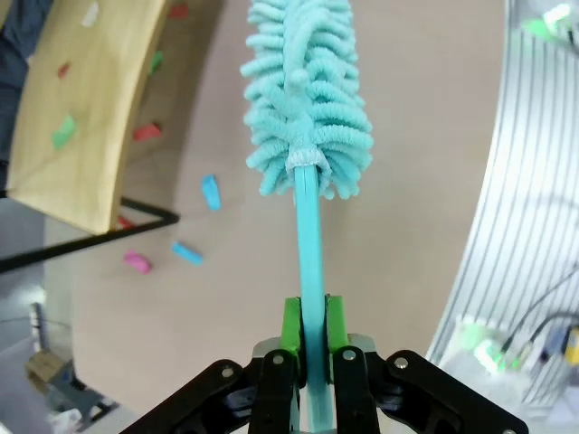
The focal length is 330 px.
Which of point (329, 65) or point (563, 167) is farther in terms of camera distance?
point (563, 167)

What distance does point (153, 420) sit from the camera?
0.255ft

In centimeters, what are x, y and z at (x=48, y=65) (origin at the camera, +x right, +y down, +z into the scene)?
(-29.2, -18.8, 28.2)

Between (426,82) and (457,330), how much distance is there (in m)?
0.445

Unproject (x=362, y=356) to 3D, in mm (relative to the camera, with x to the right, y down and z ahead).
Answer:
(23, 44, 101)

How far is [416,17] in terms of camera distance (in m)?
0.372

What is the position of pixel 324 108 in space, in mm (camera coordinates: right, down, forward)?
(13, -45, 125)

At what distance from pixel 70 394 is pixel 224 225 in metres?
1.566

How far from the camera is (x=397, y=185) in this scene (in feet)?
1.334

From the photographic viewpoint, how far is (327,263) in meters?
0.431

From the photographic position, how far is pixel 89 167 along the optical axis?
0.943 feet

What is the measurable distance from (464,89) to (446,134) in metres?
0.072

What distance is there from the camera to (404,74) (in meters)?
0.386

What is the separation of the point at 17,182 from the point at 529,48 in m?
0.891

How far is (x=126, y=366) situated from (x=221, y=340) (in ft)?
0.694

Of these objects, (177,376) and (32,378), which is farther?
(32,378)

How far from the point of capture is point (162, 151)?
1.455 feet

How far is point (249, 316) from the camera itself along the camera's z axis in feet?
1.490

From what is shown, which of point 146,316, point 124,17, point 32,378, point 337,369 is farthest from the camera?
point 32,378

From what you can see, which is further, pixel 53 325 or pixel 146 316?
pixel 53 325

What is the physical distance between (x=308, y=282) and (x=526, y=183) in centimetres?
58.7

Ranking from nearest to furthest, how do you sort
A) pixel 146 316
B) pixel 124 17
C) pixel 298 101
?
pixel 298 101, pixel 124 17, pixel 146 316

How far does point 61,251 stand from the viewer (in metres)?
0.222
